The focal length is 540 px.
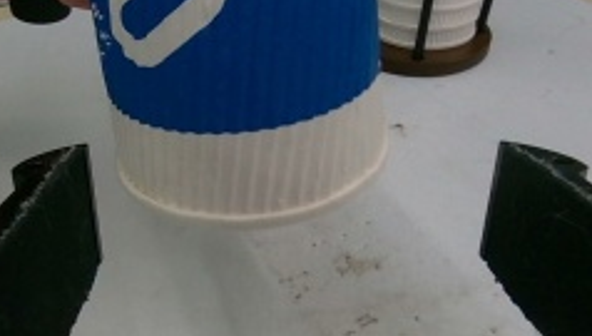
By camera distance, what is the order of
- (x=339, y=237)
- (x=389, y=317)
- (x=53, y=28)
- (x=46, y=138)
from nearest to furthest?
(x=389, y=317), (x=339, y=237), (x=46, y=138), (x=53, y=28)

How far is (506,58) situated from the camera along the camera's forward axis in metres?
0.406

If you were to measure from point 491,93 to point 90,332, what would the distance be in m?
0.285

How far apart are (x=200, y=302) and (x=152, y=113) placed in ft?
0.451

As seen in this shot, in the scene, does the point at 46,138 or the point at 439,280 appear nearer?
the point at 439,280

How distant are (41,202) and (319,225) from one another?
0.639 ft

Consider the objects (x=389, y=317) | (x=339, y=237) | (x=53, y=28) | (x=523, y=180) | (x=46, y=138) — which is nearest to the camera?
(x=523, y=180)

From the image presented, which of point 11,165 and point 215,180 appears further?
point 11,165

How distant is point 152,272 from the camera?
243mm

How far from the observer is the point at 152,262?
0.812 ft

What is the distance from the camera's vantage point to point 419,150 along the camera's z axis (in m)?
0.319

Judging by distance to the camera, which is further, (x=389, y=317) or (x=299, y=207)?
(x=389, y=317)

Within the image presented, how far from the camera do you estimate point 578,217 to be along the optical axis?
87 mm

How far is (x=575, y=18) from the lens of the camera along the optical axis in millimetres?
457

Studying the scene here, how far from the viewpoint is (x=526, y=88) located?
37.3 cm

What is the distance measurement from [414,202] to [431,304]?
0.212ft

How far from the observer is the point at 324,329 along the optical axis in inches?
8.71

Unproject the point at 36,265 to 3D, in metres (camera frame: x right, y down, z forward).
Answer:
(-0.040, 0.015, 0.080)

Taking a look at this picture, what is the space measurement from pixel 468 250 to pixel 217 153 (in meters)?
0.179

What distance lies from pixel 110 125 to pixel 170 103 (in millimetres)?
245

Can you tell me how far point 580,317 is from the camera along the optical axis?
0.280 ft

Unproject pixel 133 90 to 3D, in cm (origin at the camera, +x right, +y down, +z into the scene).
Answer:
(-3.5, -1.6, 11.3)

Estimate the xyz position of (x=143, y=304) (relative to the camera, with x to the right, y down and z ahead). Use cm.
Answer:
(-6.7, 6.0, 22.9)
